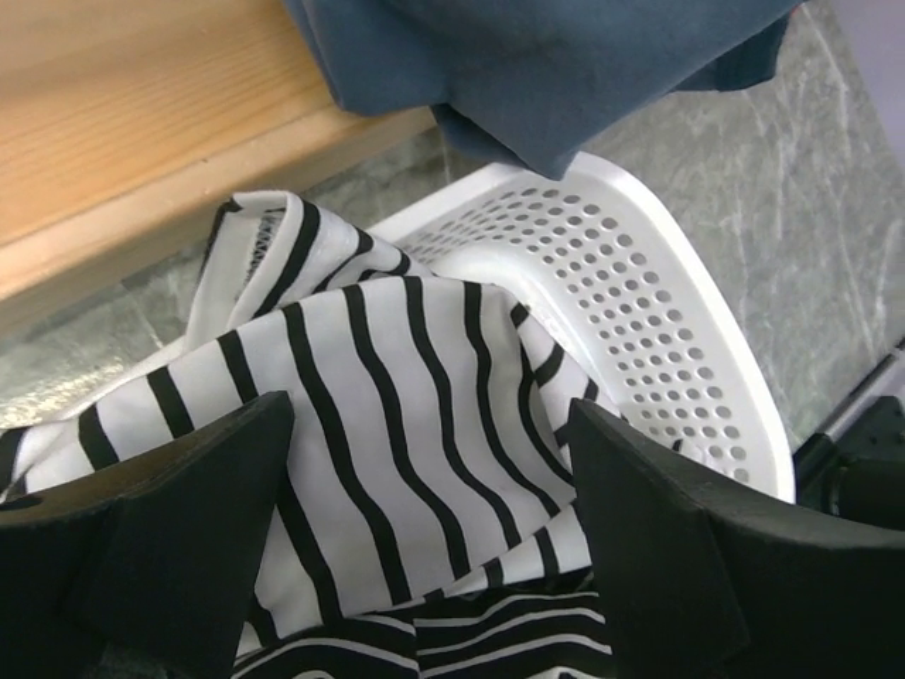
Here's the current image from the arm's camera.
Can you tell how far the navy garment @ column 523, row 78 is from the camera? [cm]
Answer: approximately 16.3 centimeters
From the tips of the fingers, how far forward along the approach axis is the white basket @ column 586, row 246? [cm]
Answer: approximately 14.2 centimeters
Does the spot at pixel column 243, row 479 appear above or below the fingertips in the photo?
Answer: below
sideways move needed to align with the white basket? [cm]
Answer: 7.5 centimeters to the right
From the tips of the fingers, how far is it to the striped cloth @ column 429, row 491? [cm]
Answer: approximately 2.9 centimeters
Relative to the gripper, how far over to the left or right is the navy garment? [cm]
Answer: 2.6 centimeters to the right
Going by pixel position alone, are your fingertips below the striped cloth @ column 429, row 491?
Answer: no
